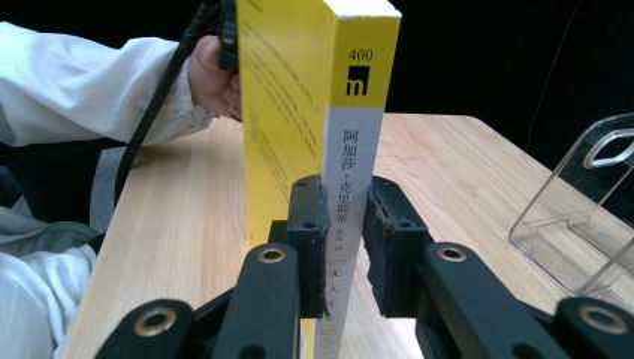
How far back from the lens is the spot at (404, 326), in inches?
10.0
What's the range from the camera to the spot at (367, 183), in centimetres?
9.5
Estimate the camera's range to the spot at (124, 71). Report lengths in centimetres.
31.7
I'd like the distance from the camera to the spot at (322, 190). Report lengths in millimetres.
94
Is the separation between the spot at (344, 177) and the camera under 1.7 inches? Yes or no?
No.
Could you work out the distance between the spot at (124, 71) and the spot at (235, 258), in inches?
8.4
